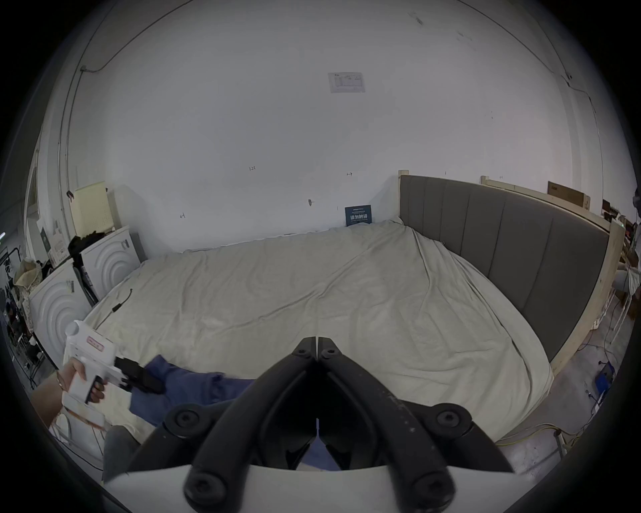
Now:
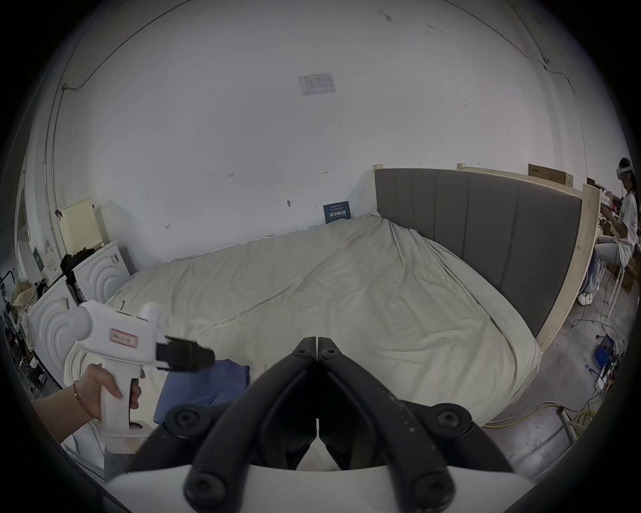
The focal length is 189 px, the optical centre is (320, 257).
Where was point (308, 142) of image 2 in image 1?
[334, 141]
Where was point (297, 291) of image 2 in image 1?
[320, 298]
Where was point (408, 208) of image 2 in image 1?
[434, 219]
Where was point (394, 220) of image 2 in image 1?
[418, 230]
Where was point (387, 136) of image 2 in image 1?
[414, 142]
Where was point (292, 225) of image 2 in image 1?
[312, 225]
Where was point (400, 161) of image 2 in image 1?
[425, 169]
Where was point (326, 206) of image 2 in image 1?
[347, 209]
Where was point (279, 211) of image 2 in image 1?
[300, 210]
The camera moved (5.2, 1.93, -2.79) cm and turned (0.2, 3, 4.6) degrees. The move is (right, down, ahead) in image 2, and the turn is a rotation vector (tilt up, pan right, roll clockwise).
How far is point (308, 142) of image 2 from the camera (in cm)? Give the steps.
Match in image 1: (334, 141)
Lens distortion: too large to triangulate
Depth ≈ 107.0 cm
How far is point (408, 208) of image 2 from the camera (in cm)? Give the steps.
Match in image 1: (434, 219)
Lens distortion: too large to triangulate
Depth ≈ 77.6 cm
